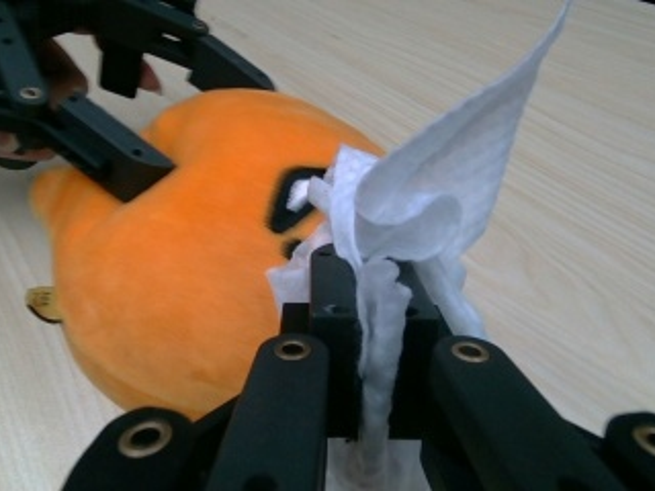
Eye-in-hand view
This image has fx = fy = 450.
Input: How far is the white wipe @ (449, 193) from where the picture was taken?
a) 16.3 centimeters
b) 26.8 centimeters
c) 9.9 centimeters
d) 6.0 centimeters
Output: c
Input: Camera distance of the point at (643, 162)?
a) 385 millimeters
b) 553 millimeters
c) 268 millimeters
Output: c
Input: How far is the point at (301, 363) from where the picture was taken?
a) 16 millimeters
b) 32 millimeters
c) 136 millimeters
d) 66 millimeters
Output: d
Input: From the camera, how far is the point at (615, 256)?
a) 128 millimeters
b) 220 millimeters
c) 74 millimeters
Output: b
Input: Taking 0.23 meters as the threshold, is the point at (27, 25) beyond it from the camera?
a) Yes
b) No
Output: b
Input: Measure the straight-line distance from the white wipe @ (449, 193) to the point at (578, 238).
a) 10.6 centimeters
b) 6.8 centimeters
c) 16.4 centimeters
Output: c
